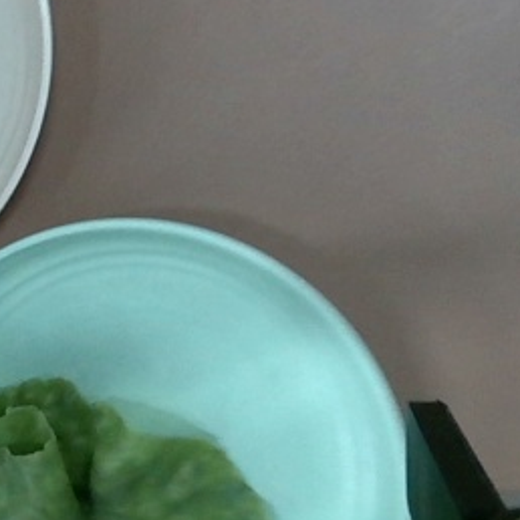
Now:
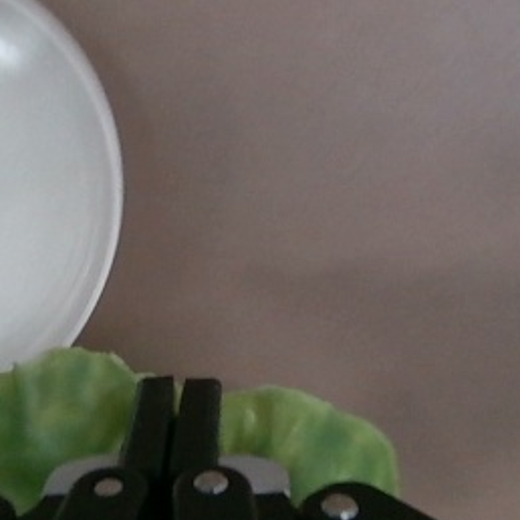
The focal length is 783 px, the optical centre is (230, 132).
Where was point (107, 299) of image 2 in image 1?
[54, 146]
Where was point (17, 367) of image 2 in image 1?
moved
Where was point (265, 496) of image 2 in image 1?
on the gripper
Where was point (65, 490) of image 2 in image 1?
on the gripper
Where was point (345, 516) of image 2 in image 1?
on the gripper
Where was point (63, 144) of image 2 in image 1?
out of view
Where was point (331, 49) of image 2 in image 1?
out of view
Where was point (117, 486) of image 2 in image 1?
on the gripper
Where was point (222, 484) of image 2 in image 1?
on the gripper
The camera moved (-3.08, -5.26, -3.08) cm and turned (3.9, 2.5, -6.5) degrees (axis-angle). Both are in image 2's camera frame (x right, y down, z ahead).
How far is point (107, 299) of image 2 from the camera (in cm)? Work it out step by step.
Match in image 1: (54, 146)
Lens distortion: small
Without the rotation = (54, 146) rotated by (-3.9, -2.5, 6.5) degrees = (14, 178)
Disparity in y = 178 - 299 = -121 px
Pixels from centre = 178 - 132 = 46 px
Depth = (focal length * move down - pixels from centre * move ahead) / disparity = (783 * (-5.26) - 46 * (-3.08)) / (-121) = (-4118.58 - (-141.68)) / (-121) = -3976.9 / (-121) = 32.9 cm
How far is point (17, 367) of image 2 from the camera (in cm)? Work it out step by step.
Match in image 1: it moved, so can't triangulate
Estimated depth ≈ 16.4 cm
